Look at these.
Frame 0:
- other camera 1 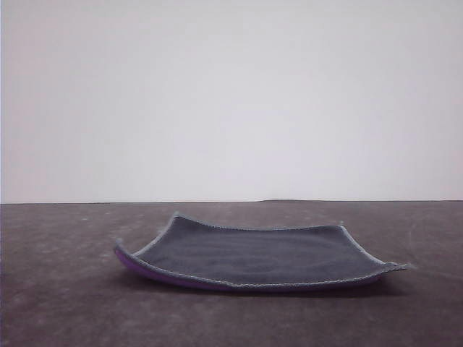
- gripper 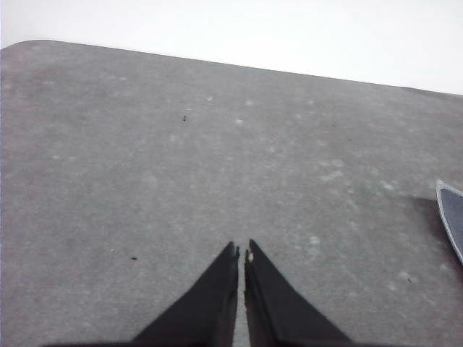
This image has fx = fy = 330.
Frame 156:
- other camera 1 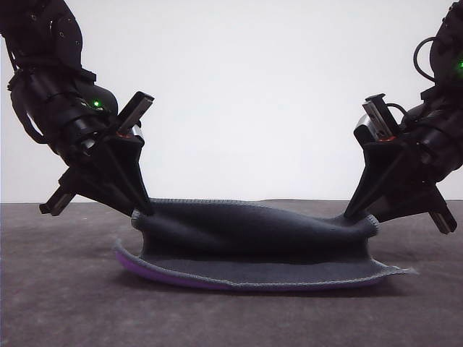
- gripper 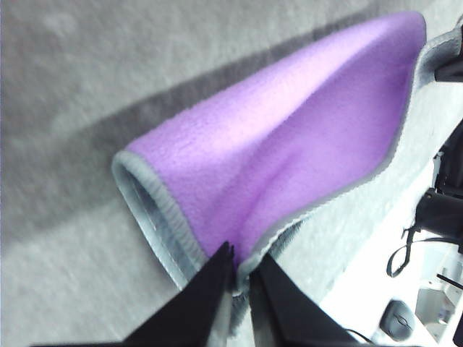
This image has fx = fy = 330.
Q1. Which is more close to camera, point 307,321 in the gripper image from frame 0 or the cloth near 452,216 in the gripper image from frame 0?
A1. Point 307,321 in the gripper image from frame 0

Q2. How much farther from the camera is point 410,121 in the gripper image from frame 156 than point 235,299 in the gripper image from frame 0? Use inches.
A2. 10.7 inches

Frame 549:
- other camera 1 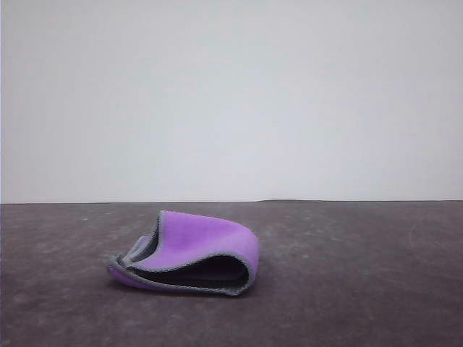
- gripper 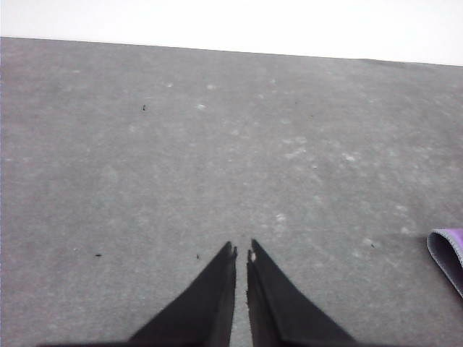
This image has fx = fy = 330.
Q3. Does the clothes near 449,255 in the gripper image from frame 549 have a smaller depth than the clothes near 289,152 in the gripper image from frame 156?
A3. No

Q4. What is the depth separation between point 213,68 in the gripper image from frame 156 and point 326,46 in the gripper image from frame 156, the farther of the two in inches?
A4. Roughly 1.5 inches

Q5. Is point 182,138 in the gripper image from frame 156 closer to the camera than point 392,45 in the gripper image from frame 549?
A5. Yes

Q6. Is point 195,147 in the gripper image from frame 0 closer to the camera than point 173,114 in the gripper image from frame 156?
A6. No

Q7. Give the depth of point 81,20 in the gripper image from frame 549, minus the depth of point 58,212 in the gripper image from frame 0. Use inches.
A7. 13.8 inches

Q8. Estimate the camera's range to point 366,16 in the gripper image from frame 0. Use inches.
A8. Roughly 25.6 inches

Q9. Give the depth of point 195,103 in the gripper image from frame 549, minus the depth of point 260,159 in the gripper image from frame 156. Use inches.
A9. 12.4 inches

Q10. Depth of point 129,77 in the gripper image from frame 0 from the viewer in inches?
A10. Roughly 21.9 inches

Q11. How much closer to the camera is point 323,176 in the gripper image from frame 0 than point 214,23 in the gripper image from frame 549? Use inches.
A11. 10.8 inches

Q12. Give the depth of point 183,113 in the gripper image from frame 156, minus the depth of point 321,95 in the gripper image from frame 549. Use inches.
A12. -16.2 inches

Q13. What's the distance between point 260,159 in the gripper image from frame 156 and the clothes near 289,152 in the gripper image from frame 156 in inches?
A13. Roughly 0.7 inches

